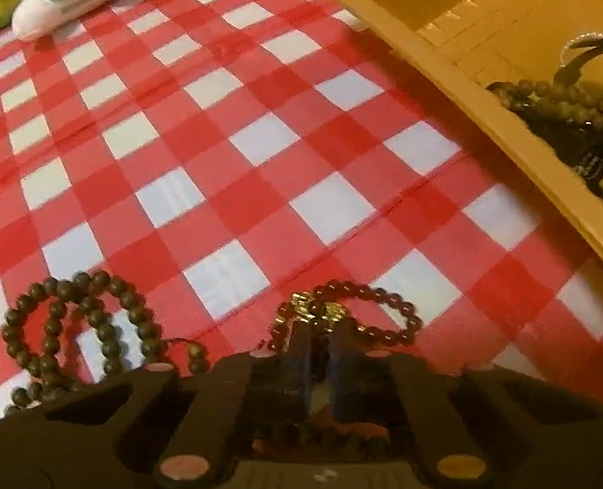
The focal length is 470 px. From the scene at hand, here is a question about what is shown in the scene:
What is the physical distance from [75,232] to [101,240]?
0.054ft

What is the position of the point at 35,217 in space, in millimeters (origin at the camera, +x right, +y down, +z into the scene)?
(-135, -12, 212)

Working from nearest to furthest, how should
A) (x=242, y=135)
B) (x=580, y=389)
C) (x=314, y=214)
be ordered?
1. (x=580, y=389)
2. (x=314, y=214)
3. (x=242, y=135)

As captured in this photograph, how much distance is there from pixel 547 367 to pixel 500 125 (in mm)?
89

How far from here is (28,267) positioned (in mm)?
195

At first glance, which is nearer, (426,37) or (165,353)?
(165,353)

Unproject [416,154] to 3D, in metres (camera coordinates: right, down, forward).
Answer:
(0.052, -0.041, 0.209)

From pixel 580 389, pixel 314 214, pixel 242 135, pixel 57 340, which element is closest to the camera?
pixel 580 389

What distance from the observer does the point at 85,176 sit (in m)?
0.223

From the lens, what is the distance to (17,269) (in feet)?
0.640

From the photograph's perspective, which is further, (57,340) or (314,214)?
(314,214)

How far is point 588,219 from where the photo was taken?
12.6 cm

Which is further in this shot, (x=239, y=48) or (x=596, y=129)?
(x=239, y=48)

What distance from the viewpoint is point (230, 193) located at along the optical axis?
208 mm

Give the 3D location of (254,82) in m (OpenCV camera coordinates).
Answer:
(-0.027, -0.089, 0.248)

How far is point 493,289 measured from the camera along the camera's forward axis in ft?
0.558

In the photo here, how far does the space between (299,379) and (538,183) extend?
3.88 inches

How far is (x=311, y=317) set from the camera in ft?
0.552

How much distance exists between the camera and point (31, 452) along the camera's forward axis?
0.060 m

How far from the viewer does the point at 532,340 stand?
0.157 meters

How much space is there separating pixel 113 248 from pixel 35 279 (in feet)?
0.137

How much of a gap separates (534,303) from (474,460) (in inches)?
4.78

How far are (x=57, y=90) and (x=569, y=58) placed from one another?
314 mm
